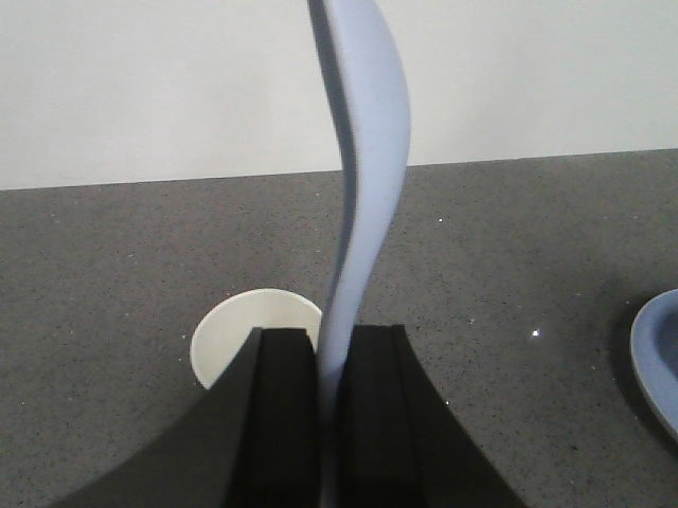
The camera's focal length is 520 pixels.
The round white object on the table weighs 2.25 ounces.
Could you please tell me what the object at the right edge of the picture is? A pale blue plate or shallow bowl
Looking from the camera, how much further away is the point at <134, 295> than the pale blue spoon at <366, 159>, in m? around 0.434 metres
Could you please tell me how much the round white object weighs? 2.25 ounces
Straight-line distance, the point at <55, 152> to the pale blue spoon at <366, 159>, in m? around 0.627 metres
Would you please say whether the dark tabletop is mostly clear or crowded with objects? The dark tabletop is mostly clear.
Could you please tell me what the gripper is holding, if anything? A pale blue spoon-like utensil
